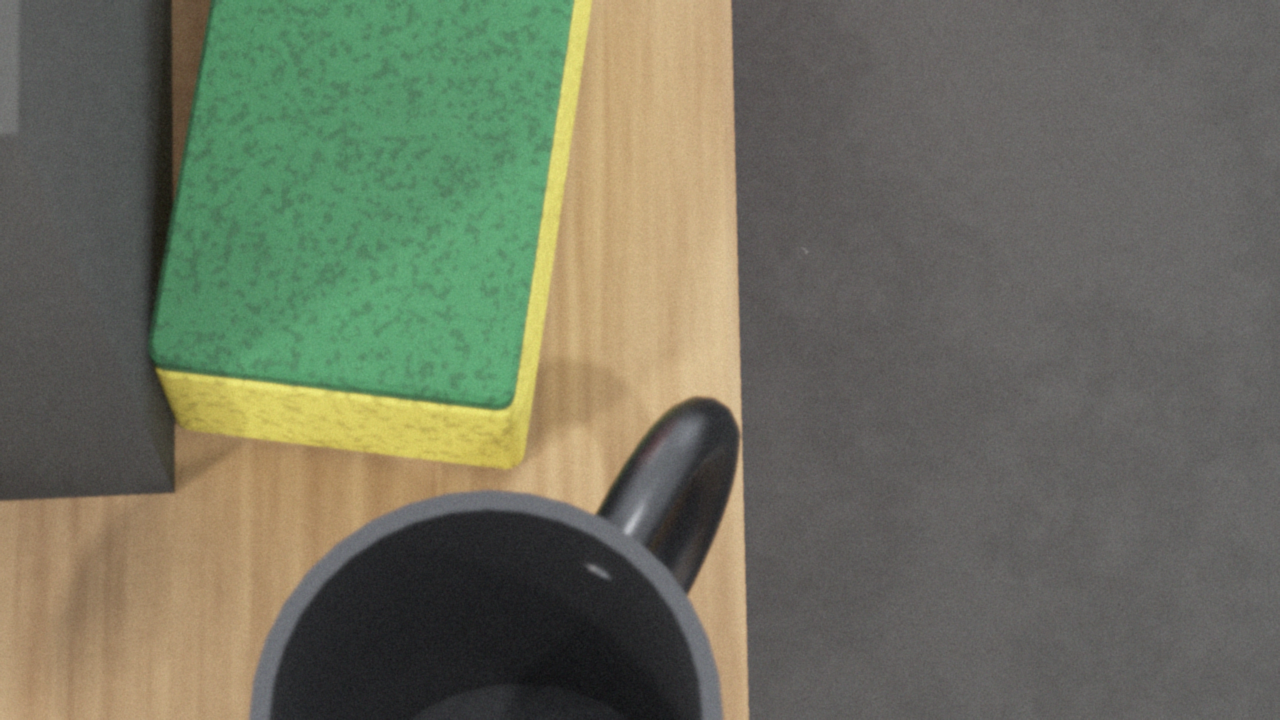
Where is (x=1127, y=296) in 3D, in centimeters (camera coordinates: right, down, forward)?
(19.1, -2.5, 154.5)

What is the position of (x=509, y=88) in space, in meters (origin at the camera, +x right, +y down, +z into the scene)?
(-0.023, -0.047, 0.681)

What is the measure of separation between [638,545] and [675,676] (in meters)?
0.040

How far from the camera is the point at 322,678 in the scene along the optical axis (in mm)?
614

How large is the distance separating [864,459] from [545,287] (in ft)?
2.728

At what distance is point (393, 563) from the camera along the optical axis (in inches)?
23.50

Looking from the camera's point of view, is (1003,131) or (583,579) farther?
(1003,131)

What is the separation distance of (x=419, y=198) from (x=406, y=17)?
0.034 m

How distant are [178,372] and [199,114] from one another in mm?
46

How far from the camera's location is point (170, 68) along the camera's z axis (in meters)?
0.723

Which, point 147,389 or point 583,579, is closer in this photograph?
point 583,579

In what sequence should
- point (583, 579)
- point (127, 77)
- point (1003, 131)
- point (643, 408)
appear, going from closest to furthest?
point (583, 579) < point (127, 77) < point (643, 408) < point (1003, 131)

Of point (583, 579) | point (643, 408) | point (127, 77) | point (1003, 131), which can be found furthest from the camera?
point (1003, 131)

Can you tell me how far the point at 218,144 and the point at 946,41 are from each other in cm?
92.8

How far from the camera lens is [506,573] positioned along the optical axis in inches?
24.27

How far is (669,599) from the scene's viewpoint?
57.8cm

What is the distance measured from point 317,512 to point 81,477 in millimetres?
42

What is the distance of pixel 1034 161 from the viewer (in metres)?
1.564

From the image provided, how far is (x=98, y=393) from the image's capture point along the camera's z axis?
64.6cm

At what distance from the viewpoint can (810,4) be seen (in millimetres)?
1587

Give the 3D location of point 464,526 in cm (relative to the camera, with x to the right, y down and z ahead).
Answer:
(-2.6, 2.5, 59.1)

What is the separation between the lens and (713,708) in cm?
57.3

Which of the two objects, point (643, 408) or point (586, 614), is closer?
point (586, 614)
